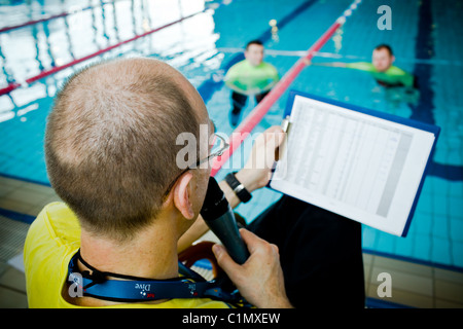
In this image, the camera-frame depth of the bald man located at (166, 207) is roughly 459 mm.
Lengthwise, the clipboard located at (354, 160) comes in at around 273 mm.
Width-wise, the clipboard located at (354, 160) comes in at 193 mm.
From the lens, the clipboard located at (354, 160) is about 683 mm away.
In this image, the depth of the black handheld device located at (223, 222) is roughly 565 mm.
